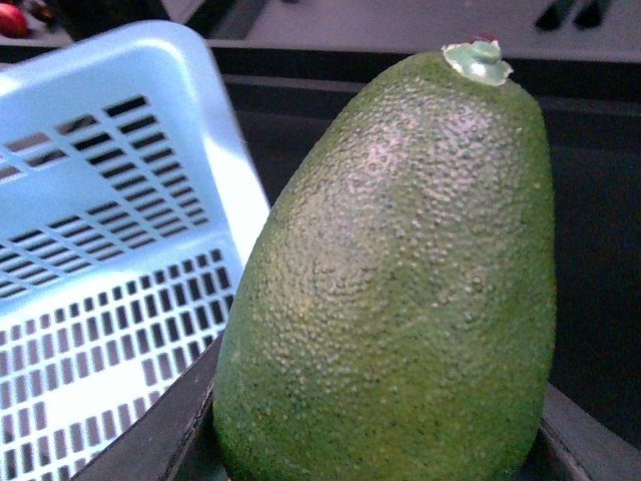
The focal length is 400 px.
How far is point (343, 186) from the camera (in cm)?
6.2
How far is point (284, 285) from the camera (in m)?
0.06
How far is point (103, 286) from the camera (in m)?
0.35
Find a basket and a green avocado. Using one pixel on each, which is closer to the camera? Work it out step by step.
Basket: pixel (120, 150), depth ≈ 26.3 cm
Green avocado: pixel (396, 291), depth ≈ 5.7 cm
Compare the depths: 5.7 < 26.3
Answer: green avocado
